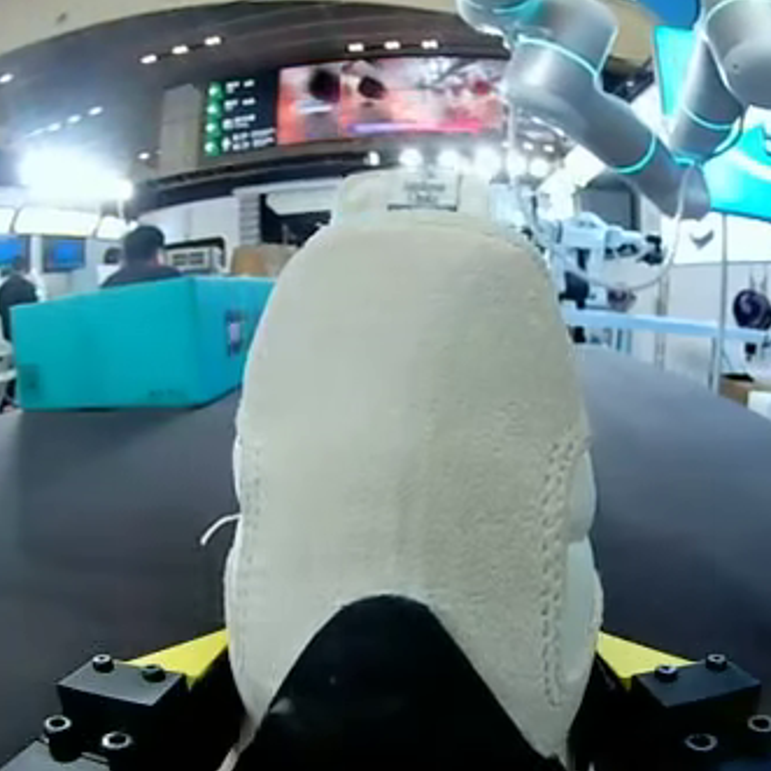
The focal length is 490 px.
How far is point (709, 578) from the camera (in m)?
0.19
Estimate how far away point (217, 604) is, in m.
0.18
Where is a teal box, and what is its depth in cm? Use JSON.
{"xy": [161, 343], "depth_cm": 47.1}
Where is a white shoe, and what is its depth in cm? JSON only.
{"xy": [413, 464], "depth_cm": 7.0}
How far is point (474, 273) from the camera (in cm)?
7.2
